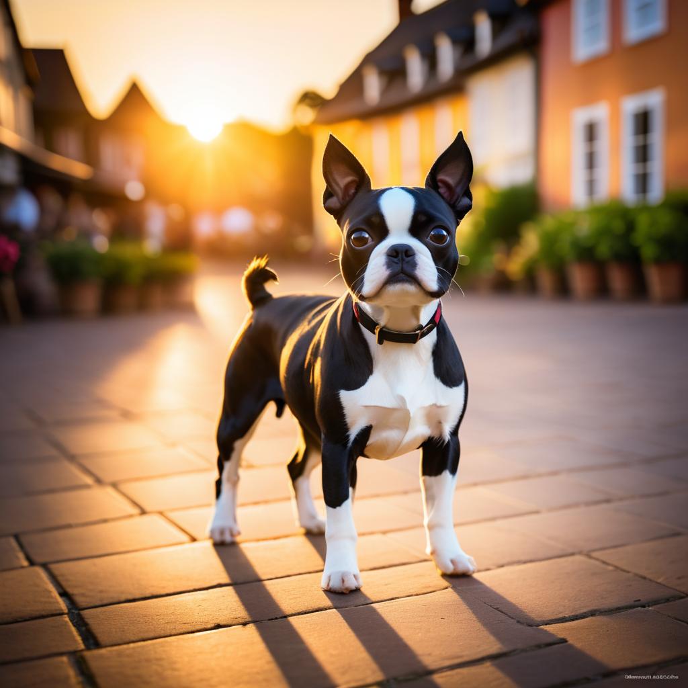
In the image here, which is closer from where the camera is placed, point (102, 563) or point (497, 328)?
point (102, 563)

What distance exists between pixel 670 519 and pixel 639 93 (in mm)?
14888

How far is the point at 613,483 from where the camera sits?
4422 mm

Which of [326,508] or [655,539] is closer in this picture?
[326,508]

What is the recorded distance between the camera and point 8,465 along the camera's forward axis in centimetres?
489

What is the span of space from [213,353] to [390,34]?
2916 centimetres

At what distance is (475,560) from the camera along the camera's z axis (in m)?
3.36

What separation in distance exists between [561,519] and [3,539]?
7.50ft

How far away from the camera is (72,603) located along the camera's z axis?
117 inches

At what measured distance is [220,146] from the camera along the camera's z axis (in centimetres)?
5419

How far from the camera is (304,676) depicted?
243cm

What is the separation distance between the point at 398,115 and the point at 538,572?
29.9 metres

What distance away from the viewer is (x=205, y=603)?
9.73 ft

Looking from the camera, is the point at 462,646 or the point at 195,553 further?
the point at 195,553

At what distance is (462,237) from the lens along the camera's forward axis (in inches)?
837

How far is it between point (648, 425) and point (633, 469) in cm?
117

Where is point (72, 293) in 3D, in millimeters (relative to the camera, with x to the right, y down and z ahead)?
(-4477, -838, 15125)

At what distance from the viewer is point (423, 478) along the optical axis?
3.18 metres

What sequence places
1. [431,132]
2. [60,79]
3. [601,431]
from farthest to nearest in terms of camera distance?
[60,79] > [431,132] > [601,431]

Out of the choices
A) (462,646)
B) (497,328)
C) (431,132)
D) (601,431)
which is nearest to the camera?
(462,646)

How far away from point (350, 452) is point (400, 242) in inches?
28.0

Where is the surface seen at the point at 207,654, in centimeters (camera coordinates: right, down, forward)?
(-38, 87, 257)

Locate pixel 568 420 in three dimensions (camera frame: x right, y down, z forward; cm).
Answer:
(147, 50, 599)
